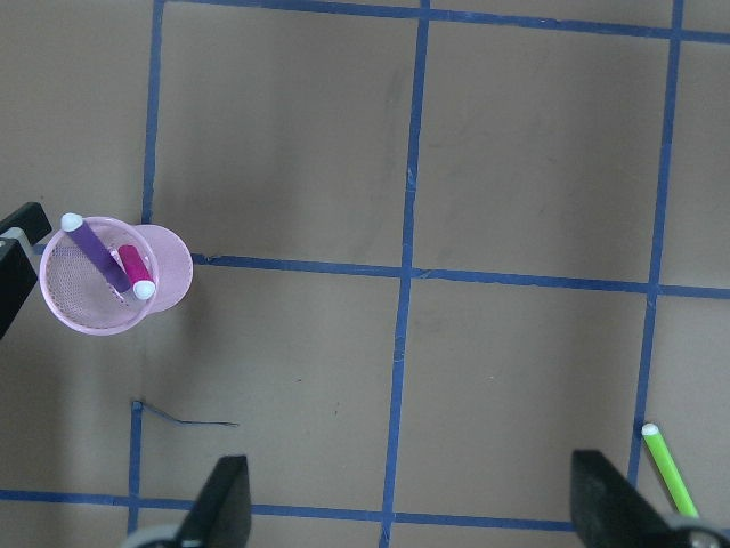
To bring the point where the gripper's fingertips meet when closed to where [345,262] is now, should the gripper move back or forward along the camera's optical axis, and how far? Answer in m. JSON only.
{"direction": "forward", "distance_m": 0.341}

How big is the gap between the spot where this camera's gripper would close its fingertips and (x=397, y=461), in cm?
37.7

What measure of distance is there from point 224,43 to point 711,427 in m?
0.59

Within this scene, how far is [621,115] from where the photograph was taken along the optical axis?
497mm

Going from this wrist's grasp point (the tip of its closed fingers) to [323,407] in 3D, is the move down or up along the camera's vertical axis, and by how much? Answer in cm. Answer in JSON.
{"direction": "down", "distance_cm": 7.0}

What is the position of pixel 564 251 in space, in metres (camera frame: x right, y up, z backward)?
(0.187, 0.021, -0.505)

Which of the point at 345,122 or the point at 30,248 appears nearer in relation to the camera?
the point at 30,248

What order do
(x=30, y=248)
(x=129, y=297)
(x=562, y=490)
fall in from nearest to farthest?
(x=30, y=248)
(x=129, y=297)
(x=562, y=490)

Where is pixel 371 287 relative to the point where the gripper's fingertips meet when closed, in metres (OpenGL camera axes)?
(-0.008, 0.045, -0.343)

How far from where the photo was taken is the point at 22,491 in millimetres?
511

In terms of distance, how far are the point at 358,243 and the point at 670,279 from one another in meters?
0.30

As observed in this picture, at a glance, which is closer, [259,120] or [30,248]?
[30,248]

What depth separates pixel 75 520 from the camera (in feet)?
1.68

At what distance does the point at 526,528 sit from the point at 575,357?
17.5cm

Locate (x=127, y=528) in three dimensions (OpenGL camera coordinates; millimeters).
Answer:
(-234, -247, -515)

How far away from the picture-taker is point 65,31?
1.584ft

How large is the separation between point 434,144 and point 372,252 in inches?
4.58

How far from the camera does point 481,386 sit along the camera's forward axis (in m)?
0.51

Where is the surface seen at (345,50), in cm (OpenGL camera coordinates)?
(-2.1, 20.5, -48.9)

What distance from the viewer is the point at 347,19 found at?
48.7cm

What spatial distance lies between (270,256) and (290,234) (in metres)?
0.03

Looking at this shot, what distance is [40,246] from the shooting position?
19.36 inches

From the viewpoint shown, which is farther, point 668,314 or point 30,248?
point 668,314

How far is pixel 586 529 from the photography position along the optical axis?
0.14m

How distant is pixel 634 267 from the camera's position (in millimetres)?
507

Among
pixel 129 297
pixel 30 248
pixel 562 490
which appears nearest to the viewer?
pixel 30 248

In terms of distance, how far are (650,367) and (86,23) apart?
0.62m
